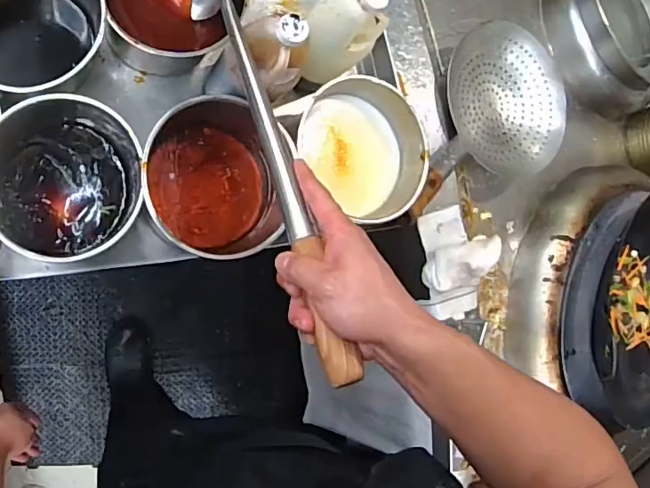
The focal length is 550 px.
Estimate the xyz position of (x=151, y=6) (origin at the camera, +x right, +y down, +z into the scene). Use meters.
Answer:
(-0.195, -0.275, 0.568)

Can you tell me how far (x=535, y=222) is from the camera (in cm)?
97.2

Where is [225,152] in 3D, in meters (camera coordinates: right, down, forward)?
(-0.123, -0.112, 0.660)

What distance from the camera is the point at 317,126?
27.20 inches

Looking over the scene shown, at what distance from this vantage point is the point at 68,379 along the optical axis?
1298mm

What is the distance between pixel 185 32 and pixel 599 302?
0.813 m

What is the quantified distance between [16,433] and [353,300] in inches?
18.93

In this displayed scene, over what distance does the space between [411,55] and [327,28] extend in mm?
278

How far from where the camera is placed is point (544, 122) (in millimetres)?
902

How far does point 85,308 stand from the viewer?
4.306 ft

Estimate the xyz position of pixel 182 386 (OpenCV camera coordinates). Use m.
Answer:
(-0.361, 0.386, 1.393)

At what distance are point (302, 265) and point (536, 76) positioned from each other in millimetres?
722

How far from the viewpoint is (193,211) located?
64.7cm

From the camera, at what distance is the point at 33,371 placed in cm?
124.6

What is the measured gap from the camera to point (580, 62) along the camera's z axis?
3.434ft

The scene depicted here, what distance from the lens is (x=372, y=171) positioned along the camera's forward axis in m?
0.711
